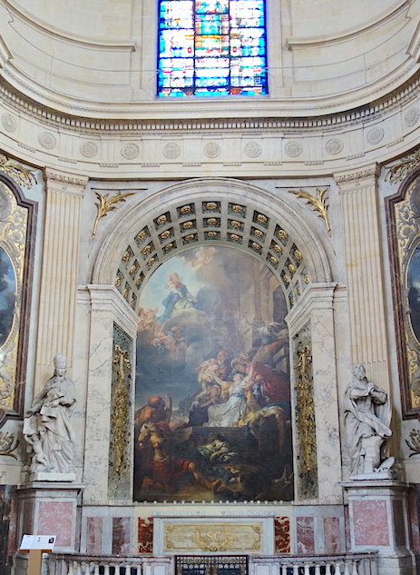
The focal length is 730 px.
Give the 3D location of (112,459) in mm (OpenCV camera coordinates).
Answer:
(-2484, 4388, 18571)

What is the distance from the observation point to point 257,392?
20786 millimetres

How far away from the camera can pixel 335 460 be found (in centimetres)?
1760

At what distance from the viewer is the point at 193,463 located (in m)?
20.2

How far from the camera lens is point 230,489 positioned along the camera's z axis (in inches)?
785

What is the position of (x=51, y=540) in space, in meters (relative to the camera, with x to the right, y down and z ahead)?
(-2.85, 4.53, 13.03)

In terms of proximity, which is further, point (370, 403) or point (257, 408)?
point (257, 408)

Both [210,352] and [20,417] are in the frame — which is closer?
[20,417]

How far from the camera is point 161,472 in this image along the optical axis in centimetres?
2018

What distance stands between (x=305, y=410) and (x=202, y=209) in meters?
6.29

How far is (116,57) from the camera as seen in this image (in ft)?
69.6

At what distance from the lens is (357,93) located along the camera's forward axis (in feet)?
64.0

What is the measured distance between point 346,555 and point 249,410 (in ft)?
23.5

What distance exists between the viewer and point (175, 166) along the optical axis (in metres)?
20.2

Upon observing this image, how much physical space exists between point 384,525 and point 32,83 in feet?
45.0

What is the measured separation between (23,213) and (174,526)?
8808 millimetres

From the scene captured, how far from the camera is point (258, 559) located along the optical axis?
1289 cm

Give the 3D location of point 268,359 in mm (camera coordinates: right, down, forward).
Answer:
(1689, 2085, 21114)

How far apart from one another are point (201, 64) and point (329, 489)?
41.7ft

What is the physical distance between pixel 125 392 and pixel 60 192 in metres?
5.75

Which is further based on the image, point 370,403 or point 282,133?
point 282,133
